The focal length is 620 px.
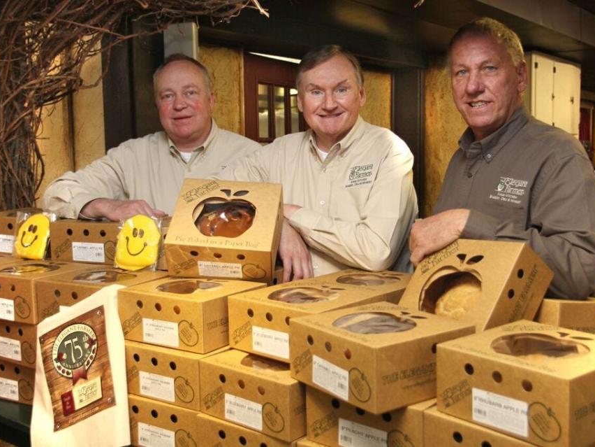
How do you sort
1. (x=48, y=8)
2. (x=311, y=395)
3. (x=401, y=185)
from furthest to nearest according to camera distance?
(x=48, y=8) → (x=401, y=185) → (x=311, y=395)

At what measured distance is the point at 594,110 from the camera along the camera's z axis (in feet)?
32.4

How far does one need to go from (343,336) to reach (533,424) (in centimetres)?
35

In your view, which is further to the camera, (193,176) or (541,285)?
(193,176)

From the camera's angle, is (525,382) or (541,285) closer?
(525,382)

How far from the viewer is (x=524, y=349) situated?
1052 mm

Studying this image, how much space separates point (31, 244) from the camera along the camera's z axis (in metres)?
2.15

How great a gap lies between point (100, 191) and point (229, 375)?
4.79 ft

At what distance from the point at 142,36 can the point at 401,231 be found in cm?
166

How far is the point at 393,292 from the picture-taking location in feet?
5.04

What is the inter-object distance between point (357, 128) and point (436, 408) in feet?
4.24

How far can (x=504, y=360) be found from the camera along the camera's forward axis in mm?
991

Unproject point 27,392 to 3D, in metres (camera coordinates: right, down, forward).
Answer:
(-0.86, 0.53, 1.96)

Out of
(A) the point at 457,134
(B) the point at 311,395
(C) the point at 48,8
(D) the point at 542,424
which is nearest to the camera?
(D) the point at 542,424

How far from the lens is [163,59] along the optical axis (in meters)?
3.01

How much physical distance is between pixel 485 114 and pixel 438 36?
3286 millimetres

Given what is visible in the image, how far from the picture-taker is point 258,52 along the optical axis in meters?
3.86

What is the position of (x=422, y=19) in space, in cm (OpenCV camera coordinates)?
(88, -143, 439)

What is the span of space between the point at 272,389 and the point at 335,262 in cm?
81

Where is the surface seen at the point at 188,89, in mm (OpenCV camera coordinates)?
(-467, -577, 2673)

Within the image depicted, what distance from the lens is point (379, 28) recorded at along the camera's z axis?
14.2 feet

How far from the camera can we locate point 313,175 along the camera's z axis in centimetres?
224

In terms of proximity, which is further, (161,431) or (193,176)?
(193,176)
